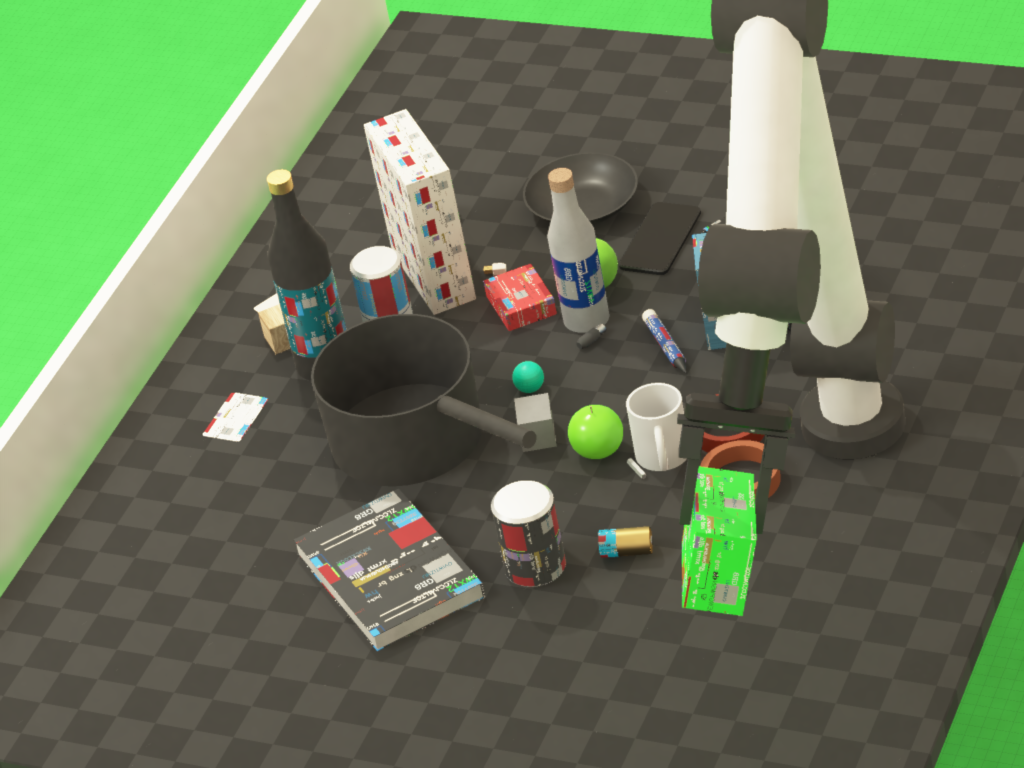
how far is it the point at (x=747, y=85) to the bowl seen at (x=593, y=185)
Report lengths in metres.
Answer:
Straight line: 1.06 m.
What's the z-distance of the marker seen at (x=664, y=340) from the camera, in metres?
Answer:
Looks like 4.47 m.
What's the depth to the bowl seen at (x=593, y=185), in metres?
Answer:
4.77 m, roughly.
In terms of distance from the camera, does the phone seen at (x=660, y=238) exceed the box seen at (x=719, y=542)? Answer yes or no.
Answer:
yes
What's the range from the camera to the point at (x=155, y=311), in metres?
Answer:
The point at (x=155, y=311) sits about 4.66 m away.
